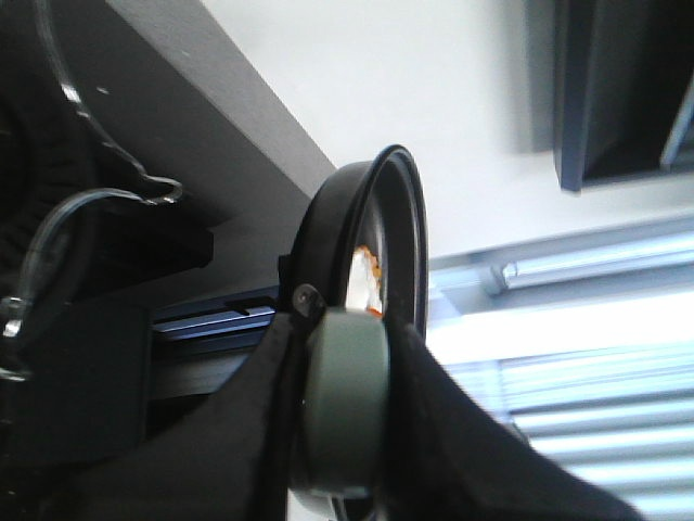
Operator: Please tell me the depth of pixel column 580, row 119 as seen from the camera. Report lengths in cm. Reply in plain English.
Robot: Looking through the camera, pixel column 580, row 119 is about 59.0 cm away.
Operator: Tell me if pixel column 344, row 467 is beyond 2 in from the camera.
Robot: yes
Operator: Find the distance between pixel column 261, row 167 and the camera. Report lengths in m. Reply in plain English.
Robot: The z-distance from the camera to pixel column 261, row 167 is 0.547 m.
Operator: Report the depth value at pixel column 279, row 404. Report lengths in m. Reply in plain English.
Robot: In camera coordinates, pixel column 279, row 404 has a depth of 0.087 m.
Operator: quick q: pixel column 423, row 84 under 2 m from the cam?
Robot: yes
